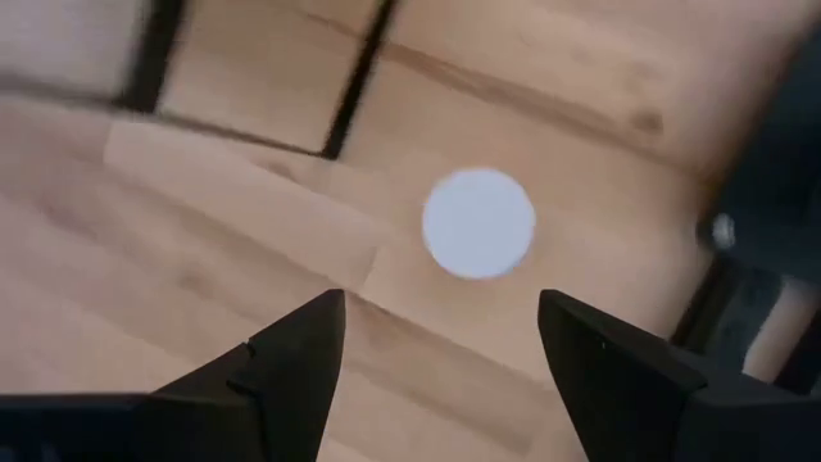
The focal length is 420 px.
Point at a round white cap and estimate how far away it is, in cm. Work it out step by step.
Pixel: (477, 221)
Endpoints: (422, 223), (535, 223)
Size in pixels = 535 - 422 = 113 px
Real size ≈ 4.5 cm
Distance = focal length · real size / size in pixels = 420 · 4.5 / 113 = 16.7 cm
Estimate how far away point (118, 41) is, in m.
0.26
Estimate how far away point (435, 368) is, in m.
0.24
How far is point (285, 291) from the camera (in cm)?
25.5
